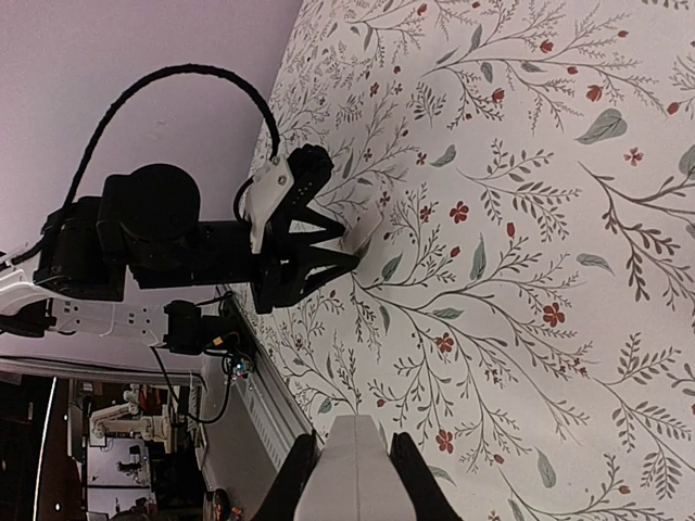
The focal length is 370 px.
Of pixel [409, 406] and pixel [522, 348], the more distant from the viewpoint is pixel [409, 406].
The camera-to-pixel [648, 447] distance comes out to thirteen centimetres.
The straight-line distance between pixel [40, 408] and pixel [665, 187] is five hundred twenty-four centimetres.
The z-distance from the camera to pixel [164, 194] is twenty-two centimetres.
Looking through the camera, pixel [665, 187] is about fourteen centimetres away.
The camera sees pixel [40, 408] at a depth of three hundred thirteen centimetres.
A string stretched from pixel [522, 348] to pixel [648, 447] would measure ten centimetres.
